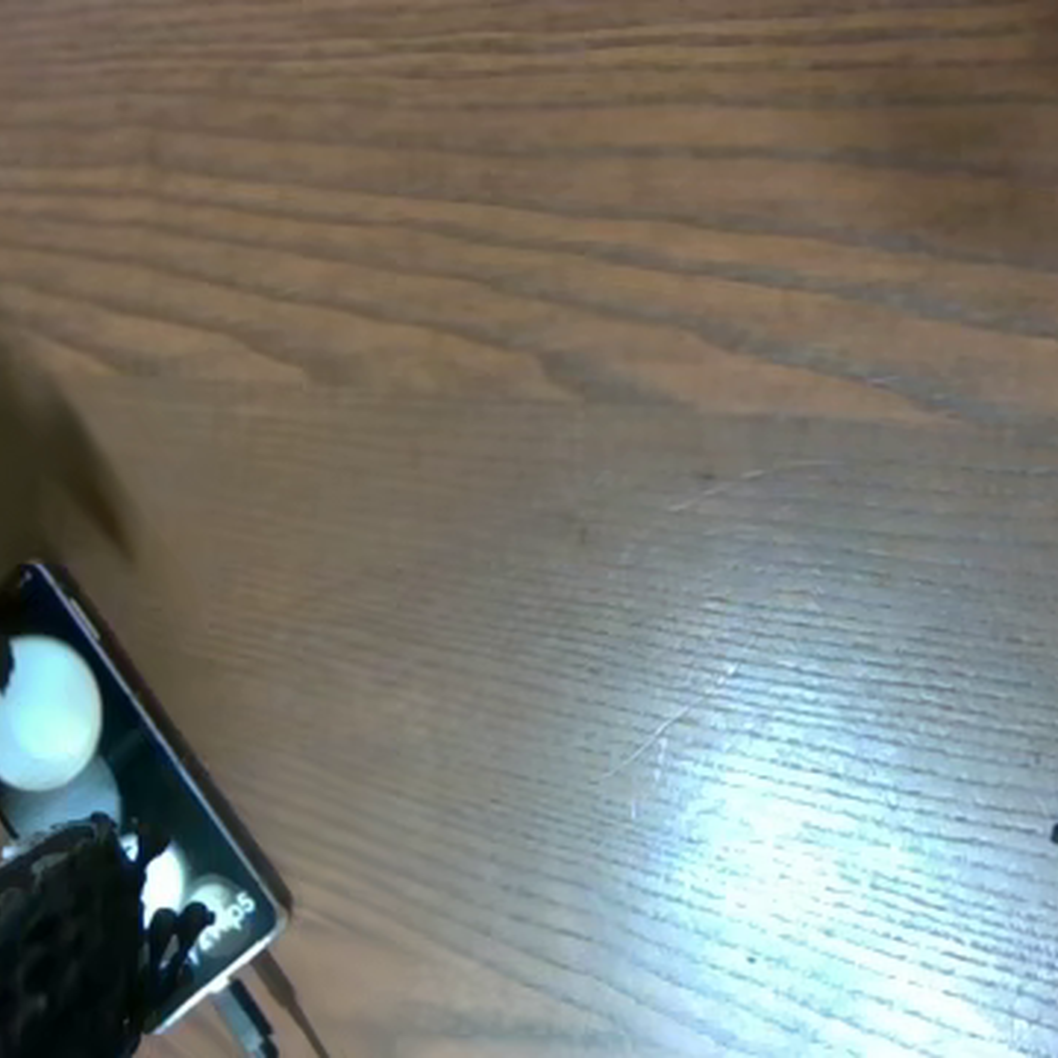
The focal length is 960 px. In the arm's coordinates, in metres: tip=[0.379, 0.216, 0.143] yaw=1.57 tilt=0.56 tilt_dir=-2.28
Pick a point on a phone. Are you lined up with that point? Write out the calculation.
Phone: pixel (145, 777)
Going straight down, the gripper lands at: (846, 624)
Offset right in the picture ≈ -0.239 m
Offset up in the picture ≈ -0.074 m
Picture right, in the arm's axes = (cos(yaw), sin(yaw)) = (cos(1.57), sin(1.57)) = (0.001, 1.000)
Picture up, in the arm's axes = (-sin(yaw), cos(yaw)) = (-1.000, 0.001)
Move = offset right × picture right + offset up × picture up = -0.239 × (0.001, 1.000) + (-0.074) × (-1.000, 0.001) = (0.074, -0.239) m
New position = tip + move = (0.379, 0.216) + (0.074, -0.239) = (0.453, -0.023) m
Distance to move = √(0.074² + (-0.239)²) = 0.250 m
Lined up (within 0.02 m)? 0.250 ≥ 0.02, so no
